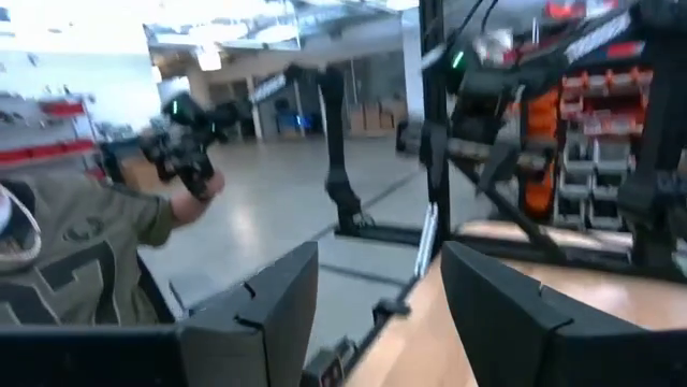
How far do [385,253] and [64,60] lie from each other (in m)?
4.841

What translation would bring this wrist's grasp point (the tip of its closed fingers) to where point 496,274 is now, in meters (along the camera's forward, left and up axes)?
(-0.030, -0.024, 0.000)

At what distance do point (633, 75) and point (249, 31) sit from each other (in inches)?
201.18

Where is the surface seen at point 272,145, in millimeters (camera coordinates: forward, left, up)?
(6346, 1315, 905)

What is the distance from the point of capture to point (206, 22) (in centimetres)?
529.7

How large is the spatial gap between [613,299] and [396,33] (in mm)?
5678

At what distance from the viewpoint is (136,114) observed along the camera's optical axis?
5153mm

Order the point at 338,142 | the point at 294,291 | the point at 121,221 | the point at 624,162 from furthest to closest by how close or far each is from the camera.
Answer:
the point at 624,162 > the point at 338,142 > the point at 121,221 > the point at 294,291

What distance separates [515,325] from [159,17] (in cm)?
627.8

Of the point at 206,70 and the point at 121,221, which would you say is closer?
the point at 121,221

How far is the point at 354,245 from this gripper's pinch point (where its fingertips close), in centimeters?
291.6

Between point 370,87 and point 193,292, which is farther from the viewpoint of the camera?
point 370,87

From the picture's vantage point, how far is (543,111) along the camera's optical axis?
2.428 metres

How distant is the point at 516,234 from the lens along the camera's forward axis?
0.761 meters

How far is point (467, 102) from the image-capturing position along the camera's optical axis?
0.445 meters

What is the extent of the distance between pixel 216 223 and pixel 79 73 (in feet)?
9.767

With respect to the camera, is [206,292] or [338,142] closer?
[338,142]

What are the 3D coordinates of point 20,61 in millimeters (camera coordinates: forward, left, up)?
(4152, 3886, 1604)

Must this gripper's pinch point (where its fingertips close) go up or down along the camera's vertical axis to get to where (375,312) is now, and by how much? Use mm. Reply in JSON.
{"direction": "down", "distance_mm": 179}

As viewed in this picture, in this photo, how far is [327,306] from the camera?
84.11 inches

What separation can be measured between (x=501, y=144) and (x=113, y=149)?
579.1 cm

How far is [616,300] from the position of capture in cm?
54.0

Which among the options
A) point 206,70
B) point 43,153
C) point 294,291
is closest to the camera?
point 294,291

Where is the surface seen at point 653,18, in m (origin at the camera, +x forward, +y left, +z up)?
(0.476, -0.425, 0.243)

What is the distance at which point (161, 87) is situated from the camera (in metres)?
5.334

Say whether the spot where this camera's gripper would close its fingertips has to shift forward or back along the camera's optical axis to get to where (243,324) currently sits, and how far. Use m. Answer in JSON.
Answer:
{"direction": "back", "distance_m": 0.051}

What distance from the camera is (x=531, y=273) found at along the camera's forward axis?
2.101 ft
